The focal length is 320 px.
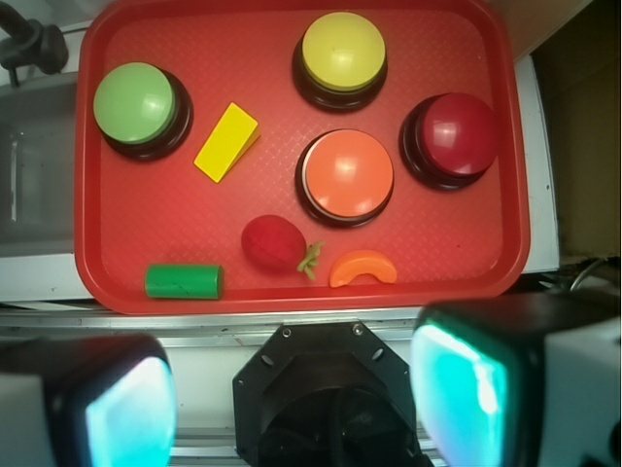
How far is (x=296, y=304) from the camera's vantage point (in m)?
0.278

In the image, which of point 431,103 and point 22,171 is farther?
point 22,171

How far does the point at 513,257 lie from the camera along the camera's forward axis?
11.29 inches

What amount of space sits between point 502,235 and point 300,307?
0.203 m

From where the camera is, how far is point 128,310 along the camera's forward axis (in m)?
0.276

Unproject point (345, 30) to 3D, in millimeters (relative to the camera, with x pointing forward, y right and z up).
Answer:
(264, 43, 176)

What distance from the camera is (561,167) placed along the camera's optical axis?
0.992ft

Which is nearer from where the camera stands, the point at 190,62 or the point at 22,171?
the point at 190,62

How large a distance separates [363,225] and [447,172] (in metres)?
0.085

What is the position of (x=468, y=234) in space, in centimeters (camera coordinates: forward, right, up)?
(29.5, 16.2, 0.3)

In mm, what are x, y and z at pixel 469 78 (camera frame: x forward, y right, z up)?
(302, 171, 157)

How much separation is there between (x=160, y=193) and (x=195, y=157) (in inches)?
1.80

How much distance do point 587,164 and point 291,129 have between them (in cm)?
28.5

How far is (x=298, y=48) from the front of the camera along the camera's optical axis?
27.8 cm

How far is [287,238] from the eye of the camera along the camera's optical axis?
0.855ft

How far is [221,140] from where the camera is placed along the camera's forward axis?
0.911 feet

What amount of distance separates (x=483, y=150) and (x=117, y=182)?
32.8cm

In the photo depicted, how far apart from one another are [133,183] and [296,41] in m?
0.203

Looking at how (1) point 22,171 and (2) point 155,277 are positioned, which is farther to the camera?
(1) point 22,171

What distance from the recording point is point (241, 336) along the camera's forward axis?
28.9cm

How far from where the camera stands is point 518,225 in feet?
0.939
